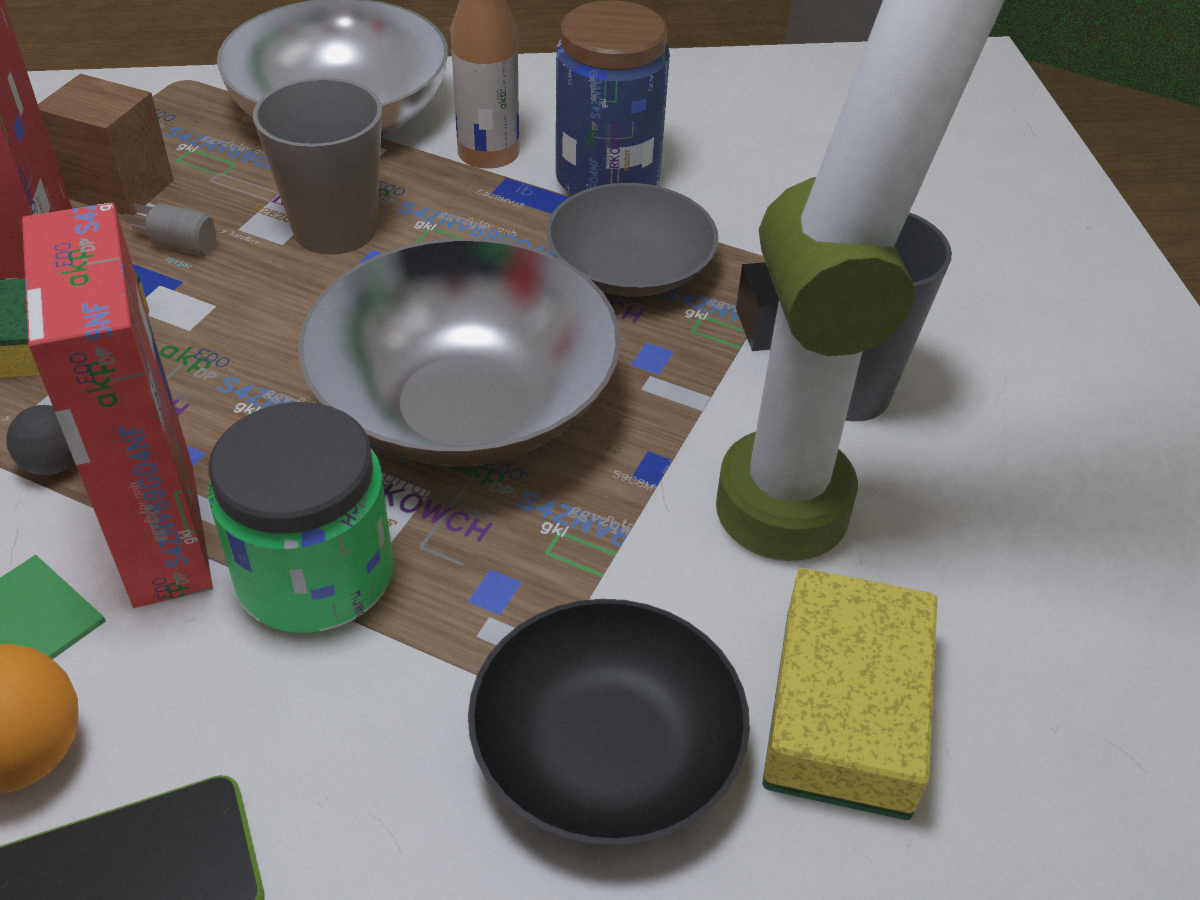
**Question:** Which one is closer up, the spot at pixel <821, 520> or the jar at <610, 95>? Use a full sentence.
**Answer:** The nearer to the camera, of the spot at pixel <821, 520> and the jar at <610, 95>, is the spot at pixel <821, 520>.

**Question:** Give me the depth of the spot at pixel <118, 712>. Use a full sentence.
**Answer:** The spot at pixel <118, 712> lies at roughly 0.62 meters from the camera.

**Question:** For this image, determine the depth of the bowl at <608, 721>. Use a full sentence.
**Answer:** The bowl at <608, 721> has a depth from the camera of 0.61 meters.

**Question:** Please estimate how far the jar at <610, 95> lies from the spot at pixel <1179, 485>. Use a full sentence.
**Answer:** The Euclidean distance from the jar at <610, 95> to the spot at pixel <1179, 485> measures 0.44 meters.

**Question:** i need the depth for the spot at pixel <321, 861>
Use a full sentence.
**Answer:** The estimated depth of the spot at pixel <321, 861> from the camera is 0.57 meters.

